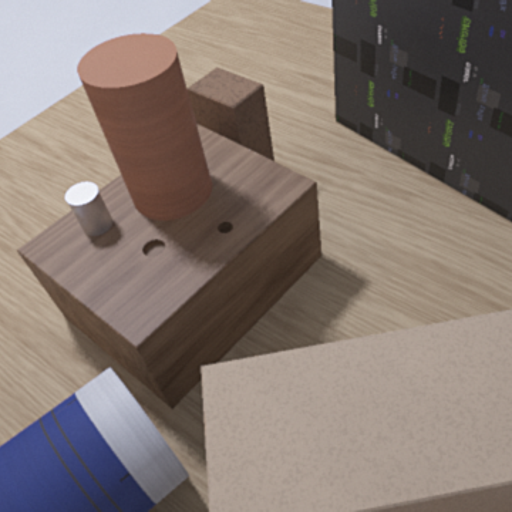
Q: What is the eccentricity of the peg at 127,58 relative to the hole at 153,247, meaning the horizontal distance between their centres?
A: 0.04 m
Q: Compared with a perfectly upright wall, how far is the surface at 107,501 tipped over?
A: 31 degrees
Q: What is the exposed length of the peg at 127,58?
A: 0.07 m
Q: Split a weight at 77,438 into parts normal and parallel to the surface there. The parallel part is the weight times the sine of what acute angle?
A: 6 degrees
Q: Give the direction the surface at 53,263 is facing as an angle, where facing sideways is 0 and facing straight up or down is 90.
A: 90 degrees
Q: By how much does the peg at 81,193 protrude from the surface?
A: 0.02 m
